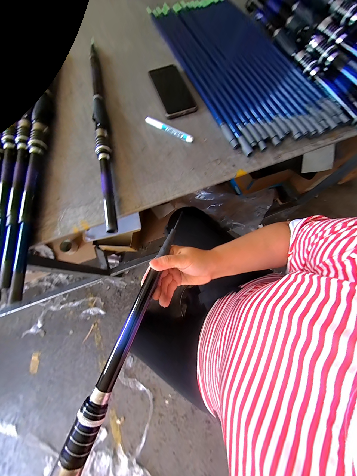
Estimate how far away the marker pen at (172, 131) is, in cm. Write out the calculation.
Opposite edges: (145, 118), (193, 141)
Physical size parallel to the image plane ≈ 11.7 cm
Size in the image = √((193 − 145)² + (141 − 118)²) = 53 px
Focal length ≈ 160 px
Distance = focal length × physical size ÷ size in the image = 160 × 11.7 ÷ 53 = 35.3 cm
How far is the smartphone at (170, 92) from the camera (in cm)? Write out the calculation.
Opposite edges: (163, 66), (183, 115)
Physical size parallel to the image plane ≈ 12.7 cm
Size in the image = √((183 − 163)² + (115 − 66)²) = 53 px
Distance = focal length × physical size ÷ size in the image = 160 × 12.7 ÷ 53 = 38.3 cm
